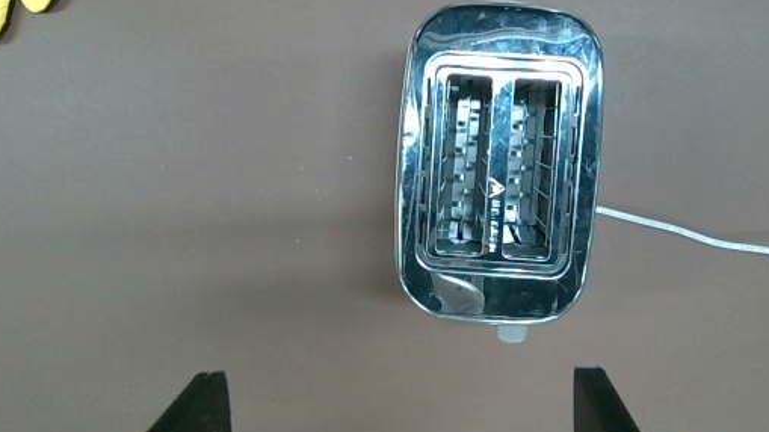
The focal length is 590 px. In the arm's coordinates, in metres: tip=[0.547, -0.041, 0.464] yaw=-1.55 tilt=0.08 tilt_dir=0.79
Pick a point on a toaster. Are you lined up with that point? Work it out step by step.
Toaster: at (500, 180)
Where the gripper would land: (445, 220)
Gap right in the picture ~ 0.044 m
Gap up in the picture ~ 0.032 m
Picture right, in the arm's axes = (cos(yaw), sin(yaw)) = (cos(-1.55), sin(-1.55)) = (0.021, -1.000)
Picture up, in the arm's axes = (-sin(yaw), cos(yaw)) = (1.000, 0.021)
Move = gap right * picture right + gap up * picture up = 0.044 * (0.021, -1.000) + 0.032 * (1.000, 0.021) = (0.033, -0.043) m
New position = tip + move = (0.547, -0.041) + (0.033, -0.043) = (0.580, -0.084) m
Length of the move = sqrt(0.033**2 + (-0.043)**2) = 0.054 m
Lined up (within 0.02 m)? 0.054 >= 0.02, so no
